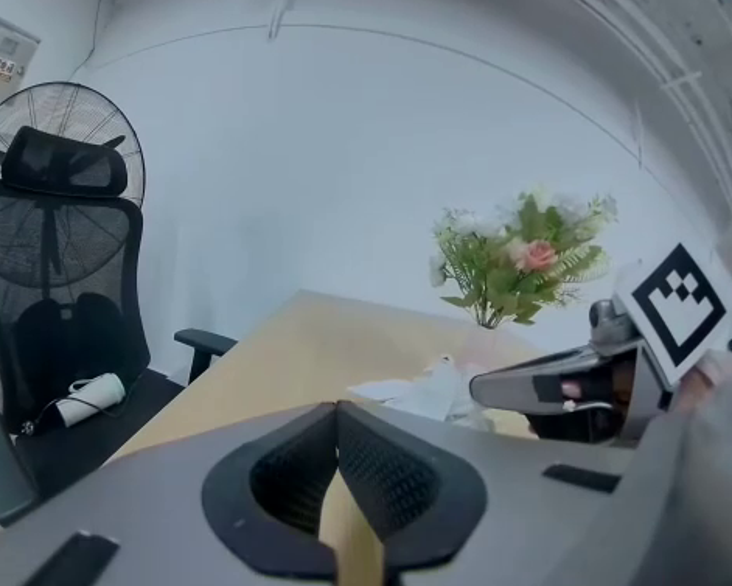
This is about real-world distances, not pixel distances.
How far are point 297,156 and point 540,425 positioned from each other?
3.718 ft

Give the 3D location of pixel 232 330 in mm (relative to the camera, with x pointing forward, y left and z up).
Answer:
(1025, 648, -185)

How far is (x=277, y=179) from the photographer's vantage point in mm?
932

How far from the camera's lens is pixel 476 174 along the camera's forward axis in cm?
99.4

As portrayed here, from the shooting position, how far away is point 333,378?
350mm

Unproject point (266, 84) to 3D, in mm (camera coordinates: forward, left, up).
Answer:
(847, 450, 1019)

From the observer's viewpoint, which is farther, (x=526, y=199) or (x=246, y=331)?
(x=246, y=331)

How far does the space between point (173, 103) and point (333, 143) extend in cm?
96.1

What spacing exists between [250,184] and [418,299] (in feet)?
3.037

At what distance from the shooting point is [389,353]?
50.5 centimetres

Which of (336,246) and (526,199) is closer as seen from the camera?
(526,199)

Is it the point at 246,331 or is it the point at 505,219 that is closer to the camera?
the point at 505,219

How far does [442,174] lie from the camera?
0.983 m

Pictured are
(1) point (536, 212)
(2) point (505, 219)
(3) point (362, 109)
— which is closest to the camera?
(1) point (536, 212)

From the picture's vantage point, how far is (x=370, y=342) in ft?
1.792

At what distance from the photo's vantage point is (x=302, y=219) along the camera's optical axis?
38.12 inches

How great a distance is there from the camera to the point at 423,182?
38.68 inches

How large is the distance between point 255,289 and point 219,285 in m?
0.188

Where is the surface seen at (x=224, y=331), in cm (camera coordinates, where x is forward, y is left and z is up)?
(102.4, 69.4, -19.5)

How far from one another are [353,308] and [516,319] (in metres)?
0.579

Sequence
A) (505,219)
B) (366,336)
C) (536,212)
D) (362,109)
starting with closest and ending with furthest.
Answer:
(536,212) → (505,219) → (366,336) → (362,109)

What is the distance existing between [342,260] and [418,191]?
0.453 meters

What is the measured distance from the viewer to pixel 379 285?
103.8 centimetres
